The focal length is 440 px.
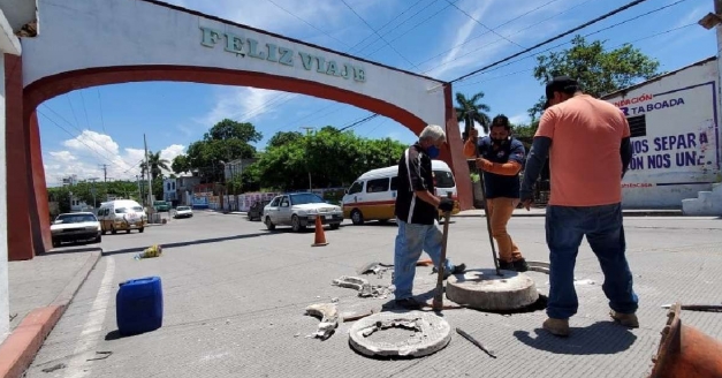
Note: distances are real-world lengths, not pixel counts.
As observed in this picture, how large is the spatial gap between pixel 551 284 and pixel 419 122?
17967 mm

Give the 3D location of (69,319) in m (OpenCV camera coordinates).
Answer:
(-3.40, 1.53, 5.16)

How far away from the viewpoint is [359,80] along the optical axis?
60.3 feet

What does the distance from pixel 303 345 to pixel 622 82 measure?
2863 centimetres

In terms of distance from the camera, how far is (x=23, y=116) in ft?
38.4

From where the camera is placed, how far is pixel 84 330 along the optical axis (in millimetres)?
4619

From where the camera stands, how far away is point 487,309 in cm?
389

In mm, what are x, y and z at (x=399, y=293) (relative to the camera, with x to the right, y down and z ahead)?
(371, 1017, 4294)

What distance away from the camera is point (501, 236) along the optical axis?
5055mm

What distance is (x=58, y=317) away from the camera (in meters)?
5.14

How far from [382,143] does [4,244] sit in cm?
3184

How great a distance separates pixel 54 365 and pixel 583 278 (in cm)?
513

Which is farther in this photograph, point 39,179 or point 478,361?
point 39,179

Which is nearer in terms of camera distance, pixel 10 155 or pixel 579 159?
pixel 579 159

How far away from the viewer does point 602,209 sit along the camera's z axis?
3.06m

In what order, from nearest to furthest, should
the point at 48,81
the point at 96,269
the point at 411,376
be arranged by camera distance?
1. the point at 411,376
2. the point at 96,269
3. the point at 48,81

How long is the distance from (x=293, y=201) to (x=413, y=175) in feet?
41.8

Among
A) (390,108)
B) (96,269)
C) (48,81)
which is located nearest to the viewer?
(96,269)

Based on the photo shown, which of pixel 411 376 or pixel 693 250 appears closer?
pixel 411 376

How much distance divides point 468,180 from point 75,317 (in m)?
19.3

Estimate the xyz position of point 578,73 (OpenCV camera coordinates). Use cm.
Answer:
(1317, -700, 2660)

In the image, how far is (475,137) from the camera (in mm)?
4835

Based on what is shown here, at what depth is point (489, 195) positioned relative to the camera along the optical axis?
5.20 m
